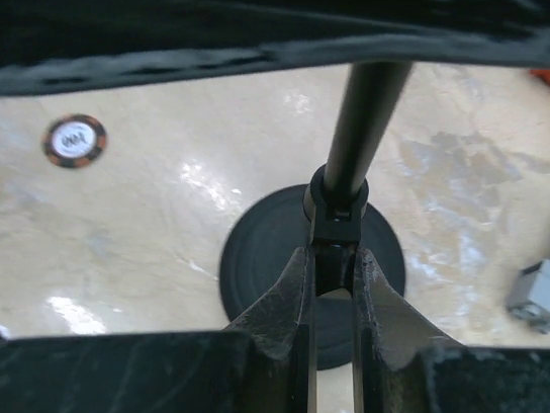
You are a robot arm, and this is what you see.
A gripper closing on the token at (77, 138) needs an opening of about 4 centimeters.
The camera is separated from the token at (77, 138) by 29 centimeters.
